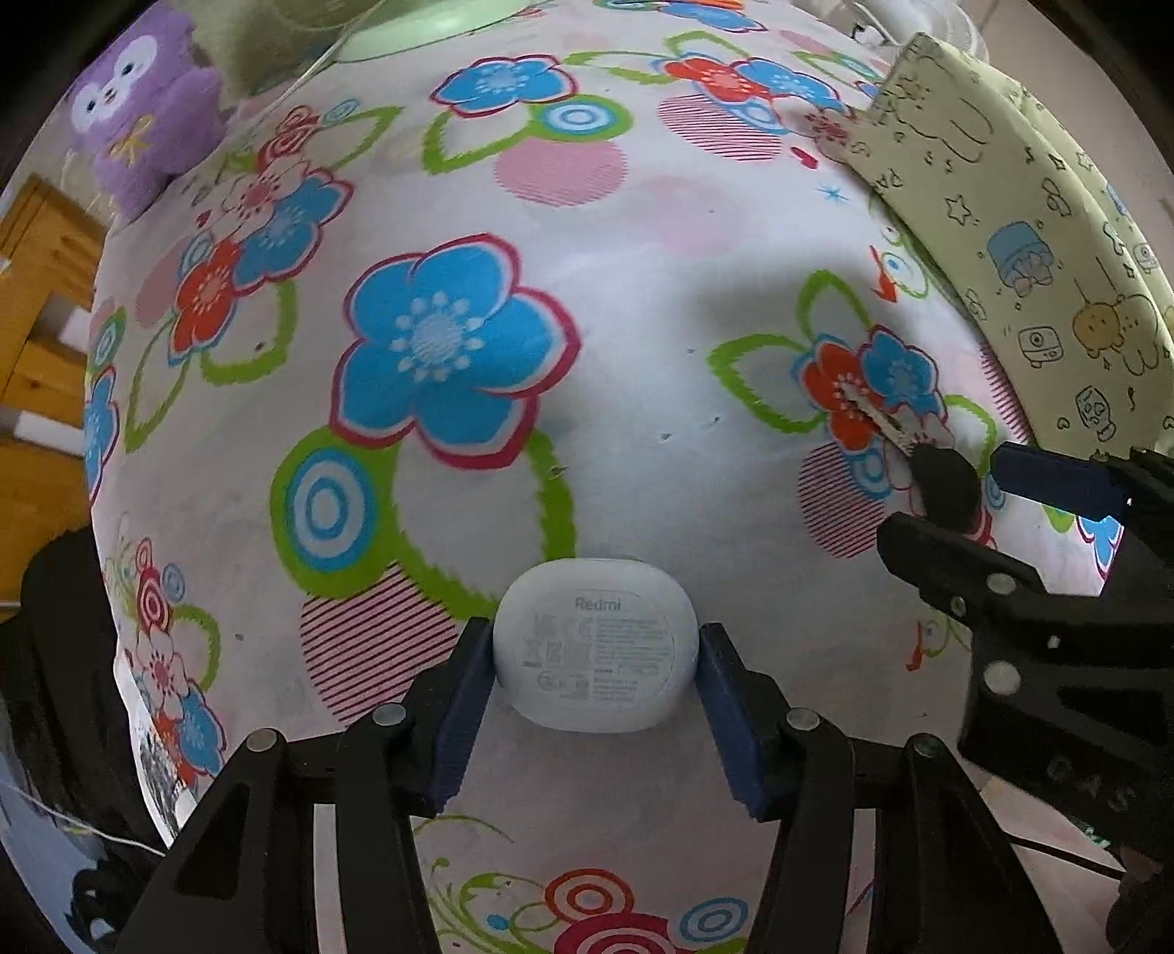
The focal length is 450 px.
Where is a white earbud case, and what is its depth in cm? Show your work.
Pixel: (595, 646)
Endpoints: (492, 642), (698, 649)
Size in pixels = √((698 - 492)² + (649 - 642)²) = 206 px
True size ≈ 5.1 cm
Distance from the camera = focal length × true size / size in pixels = 450 × 5.1 / 206 = 11.1 cm
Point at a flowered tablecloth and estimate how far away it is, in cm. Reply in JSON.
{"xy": [661, 309], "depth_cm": 13.8}
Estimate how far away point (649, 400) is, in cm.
13.4
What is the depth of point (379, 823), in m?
0.050
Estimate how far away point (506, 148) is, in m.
0.149
